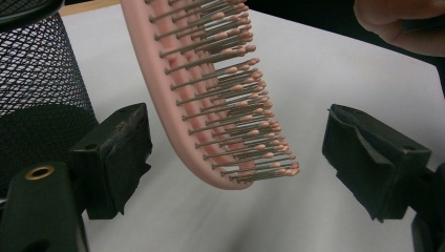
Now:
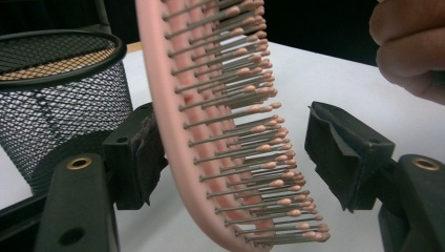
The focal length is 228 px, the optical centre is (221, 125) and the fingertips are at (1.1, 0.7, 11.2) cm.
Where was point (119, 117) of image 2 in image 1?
[69, 90]
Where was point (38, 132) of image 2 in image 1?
out of view
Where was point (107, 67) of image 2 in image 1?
[43, 16]
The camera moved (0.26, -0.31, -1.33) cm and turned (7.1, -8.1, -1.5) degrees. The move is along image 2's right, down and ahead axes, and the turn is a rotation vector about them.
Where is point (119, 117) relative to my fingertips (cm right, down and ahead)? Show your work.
Same point in image 1: (69, 90)
Lens distortion: small
Corrected for the turn = (69, 90) rotated by (-7.1, 8.1, 1.5) degrees = (114, 117)
Parallax in x = 114 − 119 = -5 px, too small to triangulate
Depth ≈ 14.7 cm
Right of the camera = (x − centre x) × depth ÷ focal length = (119 − 221) × 14.7 ÷ 228 = -6.6 cm
Down from the camera = (y − centre y) × depth ÷ focal length = (117 − 125) × 14.7 ÷ 228 = -0.5 cm
Offset = (right, down, depth) − fingertips = (-6.6, -0.5, 14.7) − (1.1, 0.7, 11.2) = (-7.7, -1.2, 3.5) cm
Would closing now pinch that exact spot? no
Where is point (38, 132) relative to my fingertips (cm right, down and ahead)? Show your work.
Same point in image 1: out of view, so can't triangulate
Depth ≈ 12.0 cm
Right of the camera ≈ -9.8 cm
Down from the camera ≈ 0.4 cm
Offset = (right, down, depth) − fingertips = (-9.8, 0.4, 12.0) − (1.1, 0.7, 11.2) = (-10.9, -0.3, 0.8) cm
Would closing now pinch that exact spot? no
